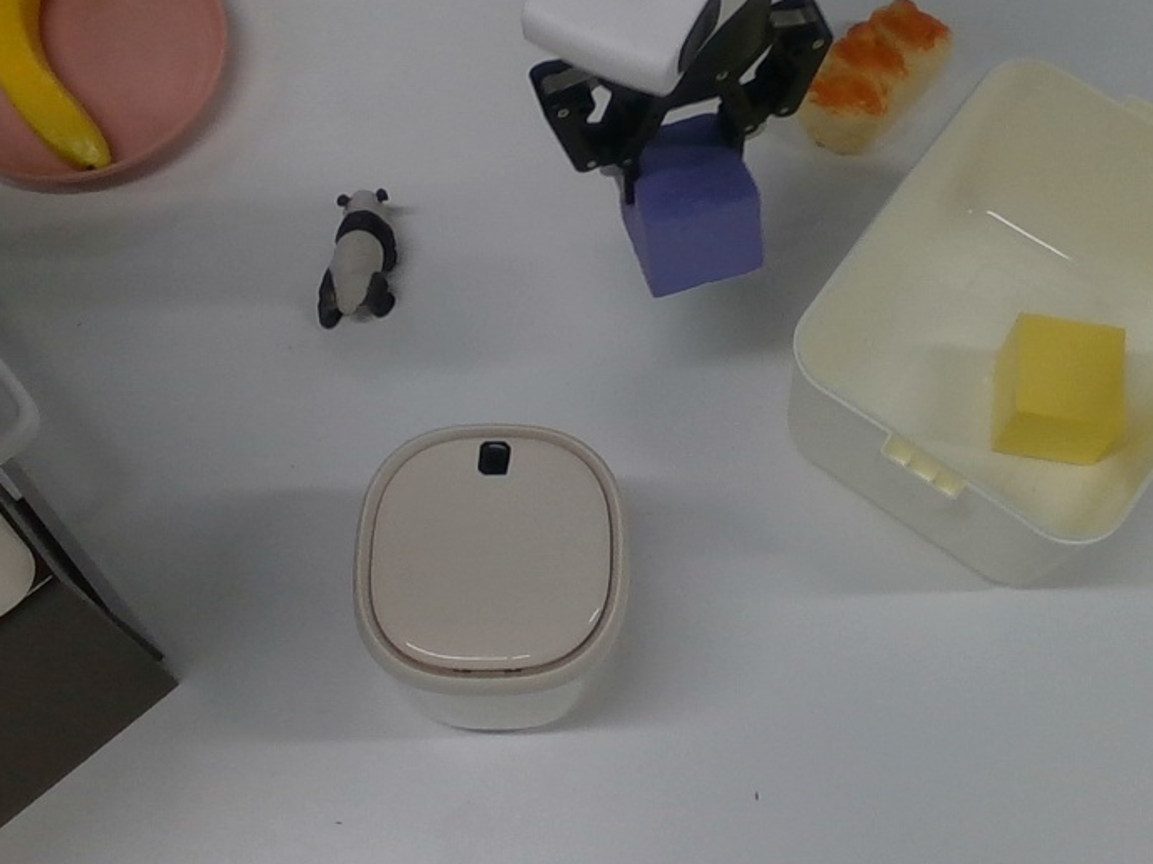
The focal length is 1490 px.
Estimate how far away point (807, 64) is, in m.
0.695
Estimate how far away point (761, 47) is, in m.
0.675
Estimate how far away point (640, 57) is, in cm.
54.5
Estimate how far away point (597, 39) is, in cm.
54.8
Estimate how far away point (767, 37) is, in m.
0.670
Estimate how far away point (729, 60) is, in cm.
63.1
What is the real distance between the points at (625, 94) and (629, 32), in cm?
12.6
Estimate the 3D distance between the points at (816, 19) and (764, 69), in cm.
4.8
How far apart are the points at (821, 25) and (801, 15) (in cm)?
1.1
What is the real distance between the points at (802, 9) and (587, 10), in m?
0.168
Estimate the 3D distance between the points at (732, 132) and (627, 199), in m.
0.063
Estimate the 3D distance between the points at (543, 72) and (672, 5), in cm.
13.2
